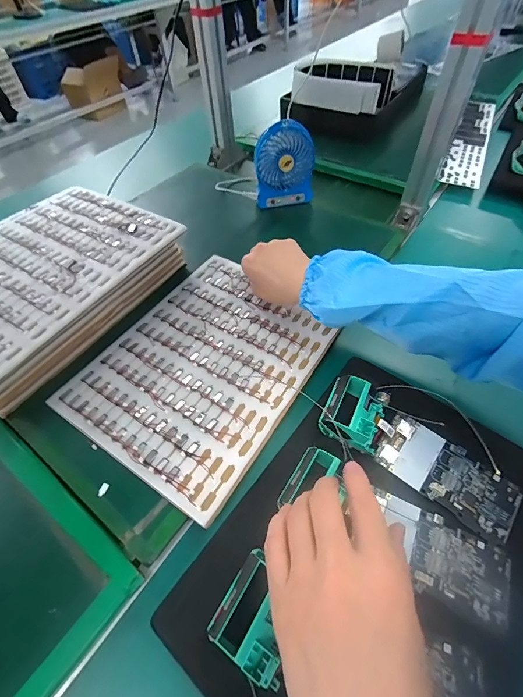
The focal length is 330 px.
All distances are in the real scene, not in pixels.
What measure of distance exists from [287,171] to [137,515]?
21.93 inches

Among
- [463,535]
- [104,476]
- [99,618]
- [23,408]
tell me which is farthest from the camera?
[23,408]

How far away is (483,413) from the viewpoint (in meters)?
0.395

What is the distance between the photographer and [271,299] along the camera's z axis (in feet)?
1.405

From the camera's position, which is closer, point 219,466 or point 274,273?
point 219,466

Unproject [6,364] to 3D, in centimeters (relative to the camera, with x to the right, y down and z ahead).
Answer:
(-25.6, 1.6, 33.2)

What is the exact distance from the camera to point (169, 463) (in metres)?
0.335

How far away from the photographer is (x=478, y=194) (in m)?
0.622

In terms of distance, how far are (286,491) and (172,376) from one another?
18.9cm

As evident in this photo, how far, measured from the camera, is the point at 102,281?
398mm

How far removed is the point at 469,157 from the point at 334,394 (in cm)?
67.7

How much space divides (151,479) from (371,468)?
222 mm

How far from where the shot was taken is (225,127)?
2.290 ft

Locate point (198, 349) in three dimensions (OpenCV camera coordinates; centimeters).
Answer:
(-8.1, 0.2, 42.4)

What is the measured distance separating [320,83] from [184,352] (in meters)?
0.694

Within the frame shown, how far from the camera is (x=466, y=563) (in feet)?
0.941

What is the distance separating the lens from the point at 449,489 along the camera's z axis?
0.322 m

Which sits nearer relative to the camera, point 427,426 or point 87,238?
point 427,426

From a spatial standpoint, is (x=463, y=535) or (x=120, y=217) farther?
(x=120, y=217)

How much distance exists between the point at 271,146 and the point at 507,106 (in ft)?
2.306

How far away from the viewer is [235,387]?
1.269 ft

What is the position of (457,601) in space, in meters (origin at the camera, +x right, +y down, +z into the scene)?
(0.161, 0.208, 0.271)

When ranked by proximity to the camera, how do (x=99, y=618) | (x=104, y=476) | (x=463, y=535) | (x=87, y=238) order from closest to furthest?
(x=99, y=618)
(x=463, y=535)
(x=104, y=476)
(x=87, y=238)
